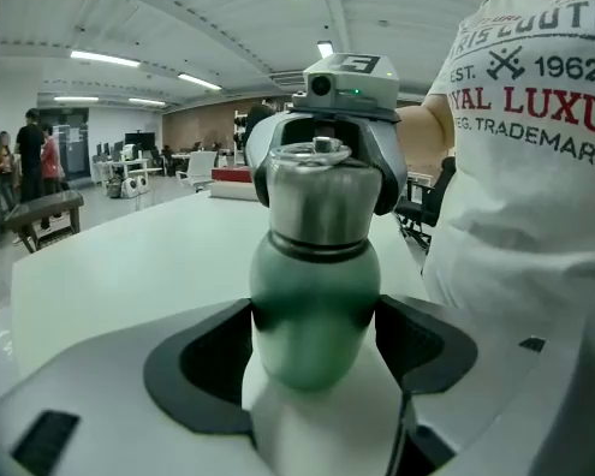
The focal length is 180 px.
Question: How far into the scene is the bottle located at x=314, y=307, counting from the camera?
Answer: Looks like 91 millimetres.

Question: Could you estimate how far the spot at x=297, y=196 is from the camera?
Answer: 75 millimetres.

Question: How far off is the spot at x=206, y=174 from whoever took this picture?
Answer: I'd estimate 2640 millimetres.

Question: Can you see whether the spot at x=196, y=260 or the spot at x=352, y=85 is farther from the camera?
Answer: The spot at x=196, y=260 is further away.

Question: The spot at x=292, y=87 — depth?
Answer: 3636 millimetres.

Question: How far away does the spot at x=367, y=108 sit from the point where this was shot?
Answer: 124 millimetres from the camera.

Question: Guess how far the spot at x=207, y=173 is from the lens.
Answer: Estimated at 2641 millimetres.

